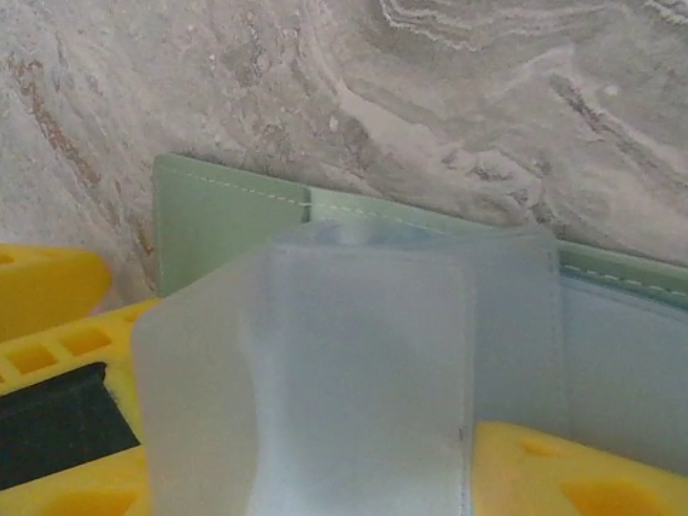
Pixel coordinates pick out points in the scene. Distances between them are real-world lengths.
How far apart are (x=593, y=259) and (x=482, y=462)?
1.41 inches

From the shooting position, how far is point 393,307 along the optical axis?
90mm

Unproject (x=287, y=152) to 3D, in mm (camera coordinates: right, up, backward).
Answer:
(-13, 24, -123)

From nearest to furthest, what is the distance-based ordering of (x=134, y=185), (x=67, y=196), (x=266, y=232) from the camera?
(x=266, y=232), (x=134, y=185), (x=67, y=196)

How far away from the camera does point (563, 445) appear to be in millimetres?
81

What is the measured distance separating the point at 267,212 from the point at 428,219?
43mm

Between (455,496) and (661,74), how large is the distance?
0.070 meters

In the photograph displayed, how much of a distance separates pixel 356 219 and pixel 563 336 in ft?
0.150

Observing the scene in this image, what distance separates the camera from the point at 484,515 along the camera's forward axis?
8.8 cm

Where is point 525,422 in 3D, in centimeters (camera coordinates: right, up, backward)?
(3.0, -2.8, -9.4)

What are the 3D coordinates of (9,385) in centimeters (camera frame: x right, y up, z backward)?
(-6.6, -2.5, -10.9)

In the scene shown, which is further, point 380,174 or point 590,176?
point 380,174

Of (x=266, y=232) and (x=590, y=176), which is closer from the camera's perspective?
(x=590, y=176)

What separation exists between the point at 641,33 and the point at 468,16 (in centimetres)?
2.7

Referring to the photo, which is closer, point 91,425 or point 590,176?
point 590,176

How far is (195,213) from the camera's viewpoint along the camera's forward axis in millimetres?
149

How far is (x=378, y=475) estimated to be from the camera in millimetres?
88

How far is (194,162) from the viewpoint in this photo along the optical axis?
0.145 m

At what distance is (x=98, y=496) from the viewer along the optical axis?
73mm

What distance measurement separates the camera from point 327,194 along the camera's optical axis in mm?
118

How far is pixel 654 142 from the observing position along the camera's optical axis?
0.258ft

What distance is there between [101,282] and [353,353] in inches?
4.76

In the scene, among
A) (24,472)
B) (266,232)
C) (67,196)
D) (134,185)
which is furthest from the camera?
(67,196)
